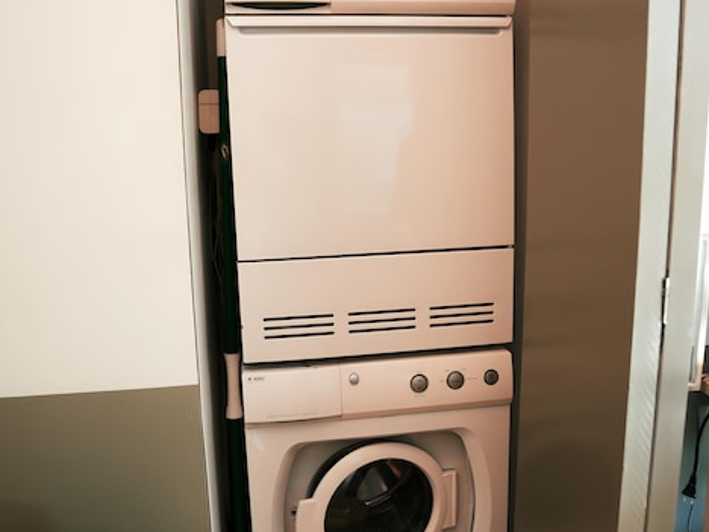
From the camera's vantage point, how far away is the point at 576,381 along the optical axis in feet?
4.21

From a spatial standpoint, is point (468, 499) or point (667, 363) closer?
point (667, 363)

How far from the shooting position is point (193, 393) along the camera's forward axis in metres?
1.28

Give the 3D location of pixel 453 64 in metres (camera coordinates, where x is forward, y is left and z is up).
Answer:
(1.44, -0.23, 0.47)

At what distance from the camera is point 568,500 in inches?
52.5

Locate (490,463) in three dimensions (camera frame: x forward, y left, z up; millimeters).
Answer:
(1594, -355, -515)

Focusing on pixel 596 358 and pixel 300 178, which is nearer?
pixel 596 358

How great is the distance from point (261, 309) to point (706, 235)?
1029 mm

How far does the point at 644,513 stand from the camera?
1.13 meters

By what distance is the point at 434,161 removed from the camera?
4.81ft

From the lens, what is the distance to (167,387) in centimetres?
126

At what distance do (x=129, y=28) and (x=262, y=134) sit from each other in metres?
0.36

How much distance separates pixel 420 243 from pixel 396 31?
498mm

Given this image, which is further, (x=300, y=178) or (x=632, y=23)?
(x=300, y=178)

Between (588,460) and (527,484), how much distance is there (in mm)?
367

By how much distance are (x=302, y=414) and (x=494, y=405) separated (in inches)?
19.6

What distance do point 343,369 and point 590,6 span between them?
0.94 metres

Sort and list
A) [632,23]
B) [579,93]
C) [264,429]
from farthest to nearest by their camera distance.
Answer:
[264,429] → [579,93] → [632,23]

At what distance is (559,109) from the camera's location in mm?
1304

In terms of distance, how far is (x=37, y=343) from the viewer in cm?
122

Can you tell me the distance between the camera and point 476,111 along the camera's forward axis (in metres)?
1.46

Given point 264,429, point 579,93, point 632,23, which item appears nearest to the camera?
point 632,23

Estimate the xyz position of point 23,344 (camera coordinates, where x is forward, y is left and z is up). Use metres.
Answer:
(1.21, 0.66, -0.16)
